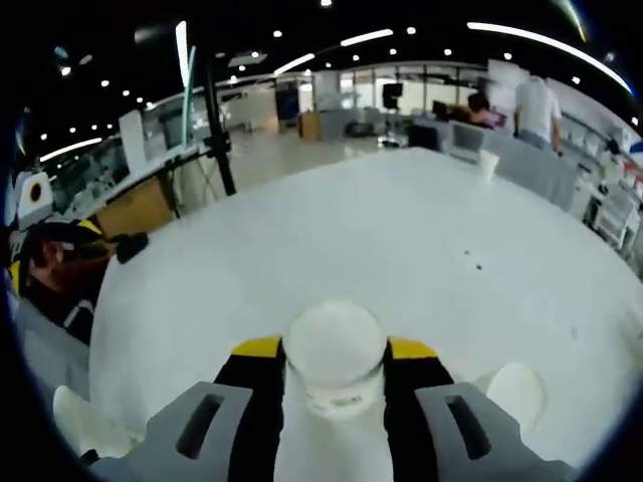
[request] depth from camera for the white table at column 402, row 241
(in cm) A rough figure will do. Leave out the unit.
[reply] 31
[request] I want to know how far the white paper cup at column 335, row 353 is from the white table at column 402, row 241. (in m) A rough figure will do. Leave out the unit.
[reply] 0.25
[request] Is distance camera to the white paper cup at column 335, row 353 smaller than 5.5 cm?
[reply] nope
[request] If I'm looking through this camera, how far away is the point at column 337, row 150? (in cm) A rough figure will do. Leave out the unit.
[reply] 408
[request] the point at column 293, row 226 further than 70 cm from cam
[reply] nope
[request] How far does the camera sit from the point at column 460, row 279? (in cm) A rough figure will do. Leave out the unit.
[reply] 24
